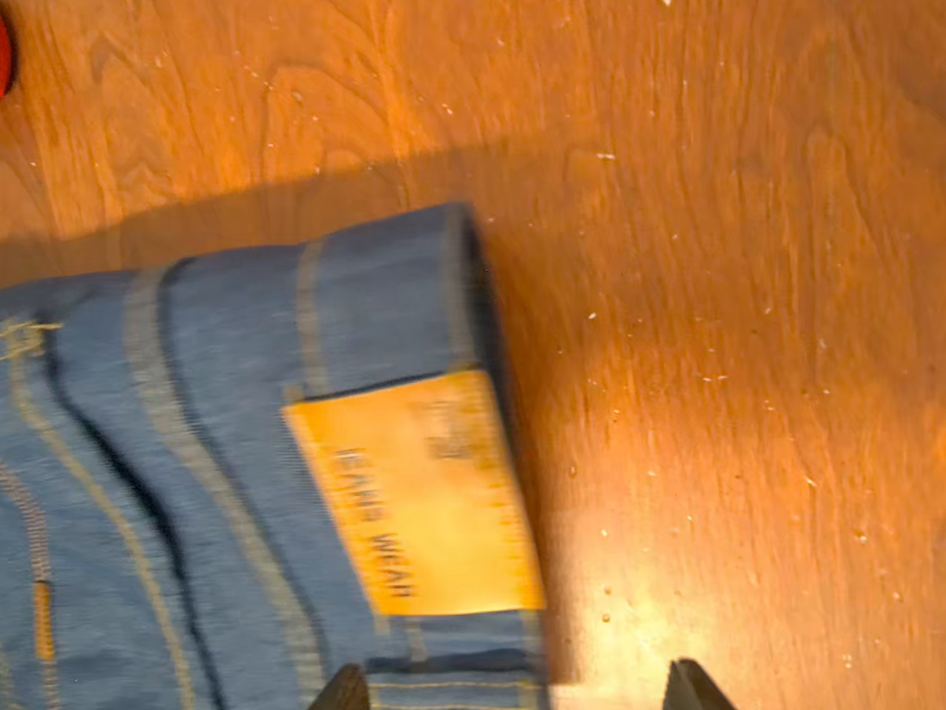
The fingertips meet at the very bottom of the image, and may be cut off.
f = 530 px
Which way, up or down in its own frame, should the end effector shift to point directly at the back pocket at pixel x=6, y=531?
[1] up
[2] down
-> [2] down
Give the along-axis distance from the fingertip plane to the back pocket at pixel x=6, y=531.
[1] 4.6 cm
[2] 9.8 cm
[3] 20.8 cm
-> [2] 9.8 cm
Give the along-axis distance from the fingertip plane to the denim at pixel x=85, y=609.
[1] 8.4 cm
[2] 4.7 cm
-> [1] 8.4 cm
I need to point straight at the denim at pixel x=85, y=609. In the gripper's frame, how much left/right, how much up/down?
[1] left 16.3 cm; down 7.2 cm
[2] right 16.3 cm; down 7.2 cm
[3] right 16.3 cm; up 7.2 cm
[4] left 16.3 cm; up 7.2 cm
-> [1] left 16.3 cm; down 7.2 cm
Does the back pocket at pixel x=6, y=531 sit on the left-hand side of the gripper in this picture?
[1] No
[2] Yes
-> [2] Yes
